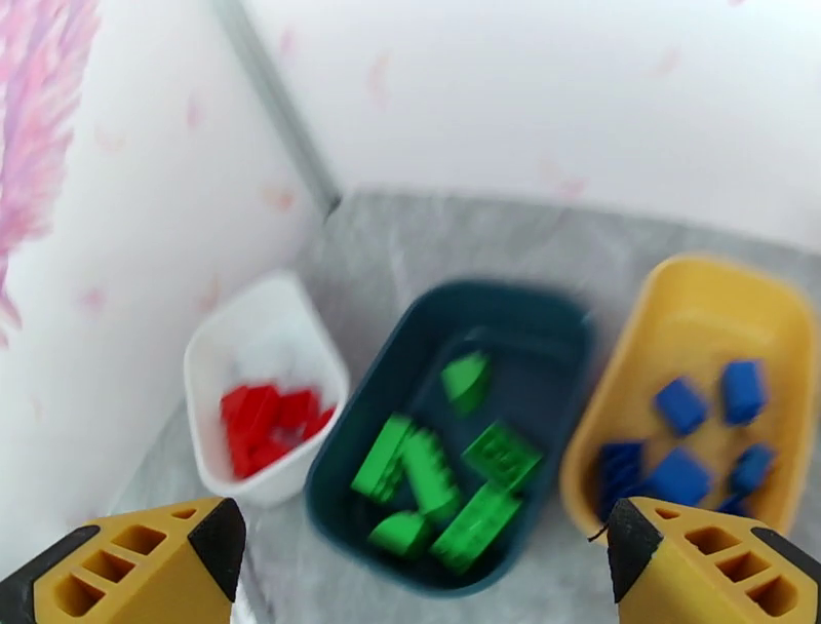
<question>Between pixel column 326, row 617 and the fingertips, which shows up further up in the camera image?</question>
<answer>The fingertips.</answer>
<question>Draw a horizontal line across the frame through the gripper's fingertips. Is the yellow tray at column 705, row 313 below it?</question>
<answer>No.</answer>
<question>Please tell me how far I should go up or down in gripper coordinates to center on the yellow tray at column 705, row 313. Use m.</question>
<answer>Down by 0.06 m.</answer>
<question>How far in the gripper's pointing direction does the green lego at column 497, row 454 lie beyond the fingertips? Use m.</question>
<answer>0.17 m.</answer>
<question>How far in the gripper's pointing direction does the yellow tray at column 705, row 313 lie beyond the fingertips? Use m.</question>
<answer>0.23 m.</answer>
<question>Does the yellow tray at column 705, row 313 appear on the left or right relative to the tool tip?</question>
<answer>Right.</answer>
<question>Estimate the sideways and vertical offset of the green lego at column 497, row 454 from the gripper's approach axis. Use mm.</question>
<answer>Right by 55 mm, down by 148 mm.</answer>
